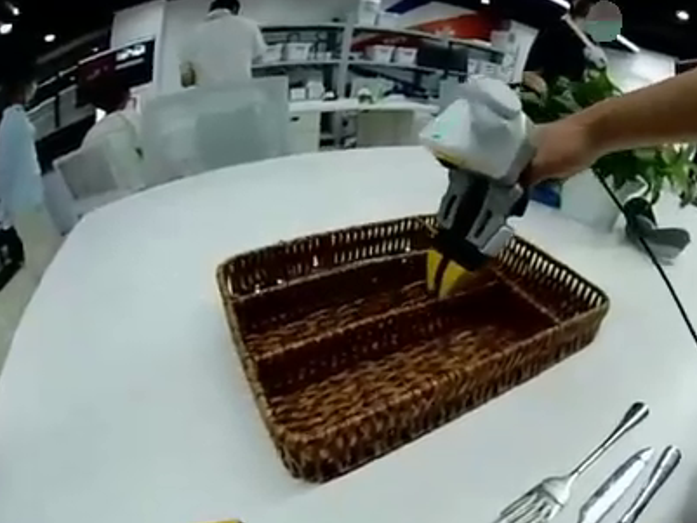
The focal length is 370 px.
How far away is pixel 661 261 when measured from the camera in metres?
0.532

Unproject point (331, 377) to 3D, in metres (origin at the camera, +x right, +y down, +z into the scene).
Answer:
(-0.016, 0.093, 0.289)

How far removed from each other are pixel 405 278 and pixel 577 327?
19.0 cm

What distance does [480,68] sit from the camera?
13.884ft

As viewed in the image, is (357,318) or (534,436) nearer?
(534,436)

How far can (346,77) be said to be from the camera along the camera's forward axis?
4006mm

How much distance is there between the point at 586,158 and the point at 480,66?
492.8cm

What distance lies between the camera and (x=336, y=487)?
8.20 inches

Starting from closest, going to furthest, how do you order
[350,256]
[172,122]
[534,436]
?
[534,436], [350,256], [172,122]

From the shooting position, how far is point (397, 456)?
0.746 ft

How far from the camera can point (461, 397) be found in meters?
0.243

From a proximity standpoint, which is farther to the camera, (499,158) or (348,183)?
(348,183)

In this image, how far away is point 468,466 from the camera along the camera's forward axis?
21.4cm

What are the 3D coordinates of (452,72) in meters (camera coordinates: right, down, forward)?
(1.128, -2.519, 4.191)

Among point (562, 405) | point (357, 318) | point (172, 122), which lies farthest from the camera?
point (172, 122)

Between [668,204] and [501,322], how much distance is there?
1288 mm

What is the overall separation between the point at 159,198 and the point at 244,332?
1.992 ft

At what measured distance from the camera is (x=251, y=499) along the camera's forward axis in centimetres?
20.1

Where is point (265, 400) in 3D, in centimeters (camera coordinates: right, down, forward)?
(-5.5, 8.2, 21.4)

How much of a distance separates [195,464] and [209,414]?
1.89 inches

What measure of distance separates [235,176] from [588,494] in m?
0.901

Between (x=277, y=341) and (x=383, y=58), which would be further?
(x=383, y=58)

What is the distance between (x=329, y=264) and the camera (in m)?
0.441
